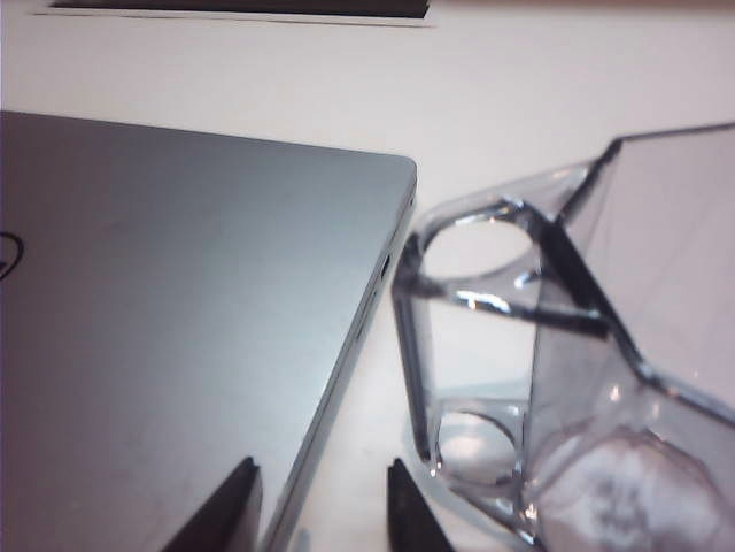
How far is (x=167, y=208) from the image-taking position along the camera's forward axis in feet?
0.763

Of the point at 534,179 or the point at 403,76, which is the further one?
the point at 403,76

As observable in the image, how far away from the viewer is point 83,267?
0.209 m

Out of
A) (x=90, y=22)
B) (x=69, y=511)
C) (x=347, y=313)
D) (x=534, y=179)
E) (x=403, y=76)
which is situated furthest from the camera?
(x=90, y=22)

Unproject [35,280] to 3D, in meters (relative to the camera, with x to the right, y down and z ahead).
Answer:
(-0.132, 0.002, 0.205)

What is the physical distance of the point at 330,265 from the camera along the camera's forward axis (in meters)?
0.202

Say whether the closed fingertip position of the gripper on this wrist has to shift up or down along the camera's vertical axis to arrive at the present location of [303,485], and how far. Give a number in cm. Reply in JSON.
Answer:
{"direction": "down", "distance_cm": 2.7}

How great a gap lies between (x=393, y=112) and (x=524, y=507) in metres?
0.243

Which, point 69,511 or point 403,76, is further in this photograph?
point 403,76

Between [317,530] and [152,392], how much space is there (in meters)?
0.067

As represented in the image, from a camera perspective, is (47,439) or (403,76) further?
(403,76)

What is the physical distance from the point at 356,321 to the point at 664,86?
272mm

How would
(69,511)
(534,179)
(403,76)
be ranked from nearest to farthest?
(69,511) → (534,179) → (403,76)

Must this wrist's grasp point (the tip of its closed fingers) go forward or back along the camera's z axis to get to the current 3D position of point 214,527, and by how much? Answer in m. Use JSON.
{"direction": "back", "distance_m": 0.017}

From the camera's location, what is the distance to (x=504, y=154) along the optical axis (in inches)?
11.23

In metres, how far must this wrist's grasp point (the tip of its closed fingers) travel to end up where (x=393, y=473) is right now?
0.072

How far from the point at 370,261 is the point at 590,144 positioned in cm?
16.2

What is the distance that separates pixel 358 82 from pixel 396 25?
0.332 feet

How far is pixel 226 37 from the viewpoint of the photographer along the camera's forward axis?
424 millimetres

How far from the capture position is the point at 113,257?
0.694 ft

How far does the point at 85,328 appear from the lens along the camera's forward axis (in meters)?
0.186

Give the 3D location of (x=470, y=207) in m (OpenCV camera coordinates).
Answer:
(0.047, -0.032, 0.254)

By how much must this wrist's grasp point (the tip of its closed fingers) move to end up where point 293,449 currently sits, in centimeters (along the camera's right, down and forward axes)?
(-1.4, 1.3, 5.4)

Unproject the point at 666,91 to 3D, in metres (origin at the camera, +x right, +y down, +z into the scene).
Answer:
(0.181, -0.113, 0.324)

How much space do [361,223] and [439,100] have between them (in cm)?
15.2

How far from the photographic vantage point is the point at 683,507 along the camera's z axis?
0.493 feet

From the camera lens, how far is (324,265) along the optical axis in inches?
7.94
